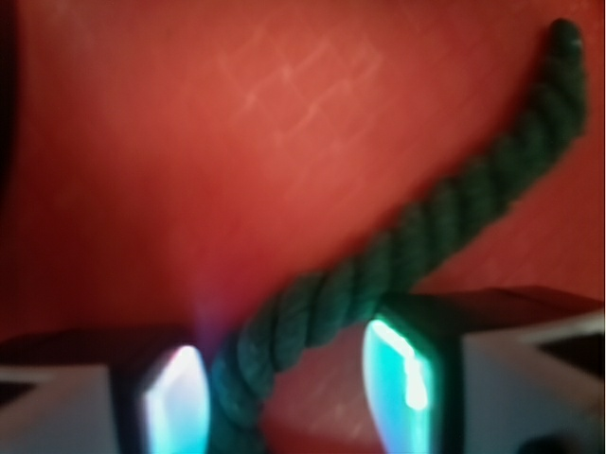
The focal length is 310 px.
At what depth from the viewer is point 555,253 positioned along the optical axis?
0.286ft

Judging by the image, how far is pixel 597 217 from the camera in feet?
0.287

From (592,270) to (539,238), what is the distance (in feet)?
0.092

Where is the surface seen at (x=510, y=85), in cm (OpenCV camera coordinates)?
(6.1, -4.0, 8.1)

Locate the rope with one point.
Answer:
(407, 237)

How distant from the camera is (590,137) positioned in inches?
3.23

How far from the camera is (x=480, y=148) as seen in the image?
82mm

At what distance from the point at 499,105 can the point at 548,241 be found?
4.2 cm

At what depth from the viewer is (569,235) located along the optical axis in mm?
87

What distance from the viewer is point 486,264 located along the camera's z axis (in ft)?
0.275

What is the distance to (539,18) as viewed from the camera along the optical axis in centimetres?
7.7

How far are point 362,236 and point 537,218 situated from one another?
0.052m

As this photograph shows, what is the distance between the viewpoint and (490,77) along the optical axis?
0.080m

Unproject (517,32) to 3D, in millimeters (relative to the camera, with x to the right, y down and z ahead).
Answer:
(63, -55, 78)

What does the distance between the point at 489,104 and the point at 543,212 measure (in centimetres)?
3.4
